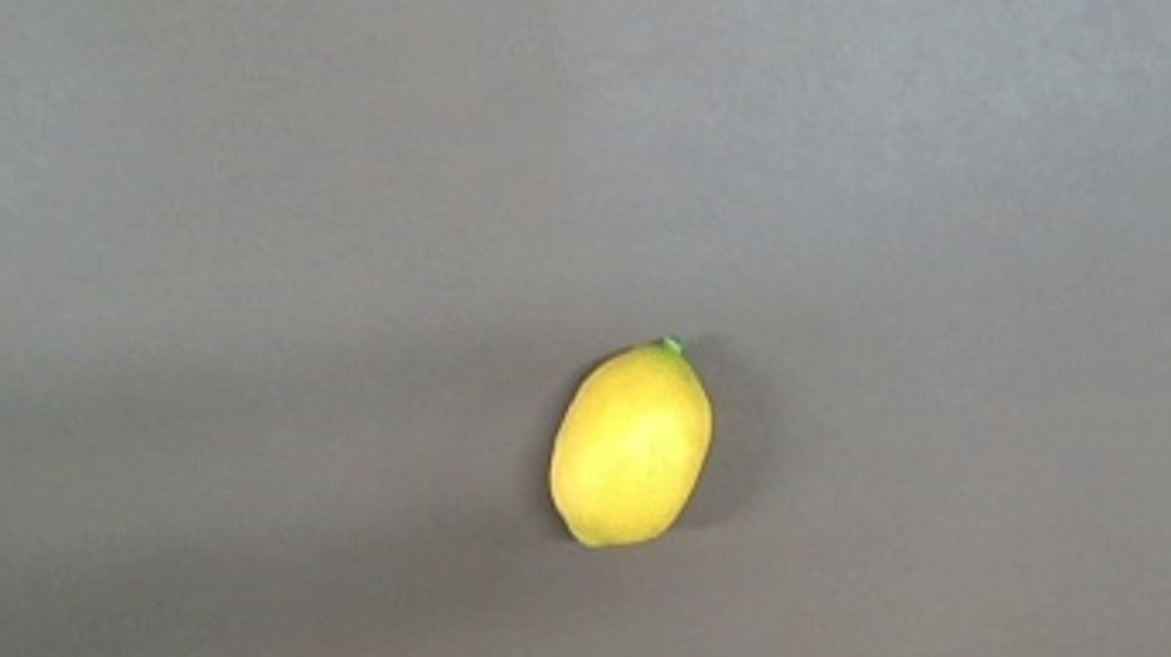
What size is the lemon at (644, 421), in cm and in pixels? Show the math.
Actual size ≈ 9.0 cm
Edges: (583, 544), (680, 349)
Apparent size = √((680 - 583)² + (544 - 349)²) = 218 px
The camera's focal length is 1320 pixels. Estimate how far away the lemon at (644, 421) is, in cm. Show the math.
Distance from the camera = focal length × actual size / apparent size = 1320 × 9.0 / 218 = 54.5 cm
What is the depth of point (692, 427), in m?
0.530
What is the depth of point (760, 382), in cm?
58.8
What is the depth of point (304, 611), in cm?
60.1
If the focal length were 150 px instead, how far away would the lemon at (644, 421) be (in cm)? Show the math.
Distance from the camera = focal length × actual size / apparent size = 150 × 9.0 / 218 = 6.2 cm
